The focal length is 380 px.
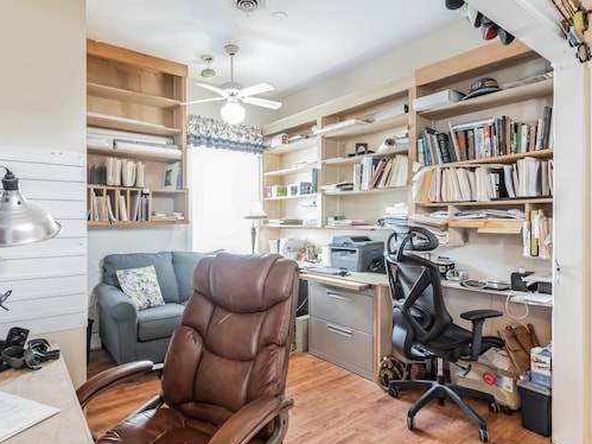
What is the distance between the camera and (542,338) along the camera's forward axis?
2681 millimetres

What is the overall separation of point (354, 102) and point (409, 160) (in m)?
0.85

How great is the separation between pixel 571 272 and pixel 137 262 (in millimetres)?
3221

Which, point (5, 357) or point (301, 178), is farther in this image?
point (301, 178)

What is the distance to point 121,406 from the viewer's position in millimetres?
2462

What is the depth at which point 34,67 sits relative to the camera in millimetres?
1750

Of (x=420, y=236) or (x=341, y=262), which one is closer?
(x=420, y=236)

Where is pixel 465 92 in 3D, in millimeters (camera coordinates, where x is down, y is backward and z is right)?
(-1015, -3079, 1314)

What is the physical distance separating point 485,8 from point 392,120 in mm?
1800

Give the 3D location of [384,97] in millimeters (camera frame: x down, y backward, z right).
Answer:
(-1097, -3439, 778)

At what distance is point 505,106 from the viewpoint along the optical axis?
9.44 feet

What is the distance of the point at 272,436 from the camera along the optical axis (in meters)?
1.31

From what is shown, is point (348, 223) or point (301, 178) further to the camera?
point (301, 178)

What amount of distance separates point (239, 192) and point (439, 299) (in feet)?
9.37

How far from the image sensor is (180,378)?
1.55 metres

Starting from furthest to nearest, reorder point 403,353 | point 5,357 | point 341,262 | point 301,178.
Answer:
point 301,178
point 341,262
point 403,353
point 5,357

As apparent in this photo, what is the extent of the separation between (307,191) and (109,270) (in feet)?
6.91

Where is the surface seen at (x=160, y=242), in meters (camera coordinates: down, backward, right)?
(0.22, -3.92, -1.41)

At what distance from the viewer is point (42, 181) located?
1774 millimetres

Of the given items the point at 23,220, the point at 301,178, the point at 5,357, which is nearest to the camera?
the point at 23,220

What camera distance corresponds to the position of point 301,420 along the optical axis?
2364mm

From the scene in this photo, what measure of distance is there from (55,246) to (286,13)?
7.40 ft

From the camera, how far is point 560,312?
2.17 metres
